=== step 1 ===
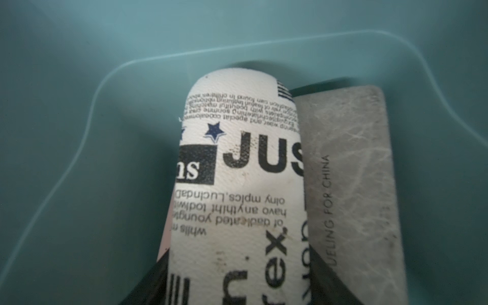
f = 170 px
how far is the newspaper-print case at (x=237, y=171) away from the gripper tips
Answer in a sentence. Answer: From the fingertips, the distance to the newspaper-print case at (x=237, y=171) comes to 2.0 in.
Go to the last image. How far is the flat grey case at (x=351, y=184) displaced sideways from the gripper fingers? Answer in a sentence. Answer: The side-to-side move that centers the gripper on the flat grey case at (x=351, y=184) is 2.4 in right.
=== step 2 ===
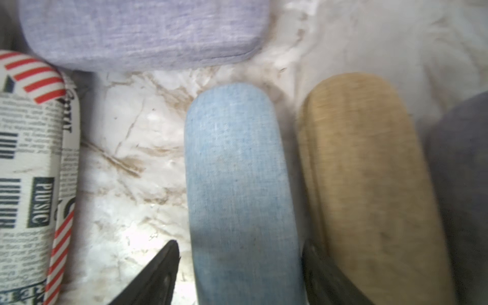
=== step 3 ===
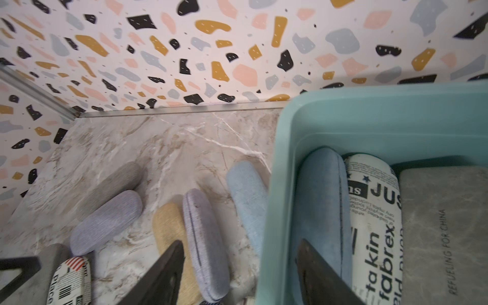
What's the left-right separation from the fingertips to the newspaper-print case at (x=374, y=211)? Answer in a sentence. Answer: The side-to-side move that centers the gripper on the newspaper-print case at (x=374, y=211) is 5.4 in right.
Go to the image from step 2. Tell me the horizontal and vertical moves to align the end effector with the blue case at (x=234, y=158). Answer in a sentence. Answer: The planar move that aligns the end effector with the blue case at (x=234, y=158) is 0.1 in left and 1.8 in up.
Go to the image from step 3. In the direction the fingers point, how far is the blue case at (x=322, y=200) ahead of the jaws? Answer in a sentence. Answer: The forward offset of the blue case at (x=322, y=200) from the gripper's fingertips along the tool axis is 2.8 in.
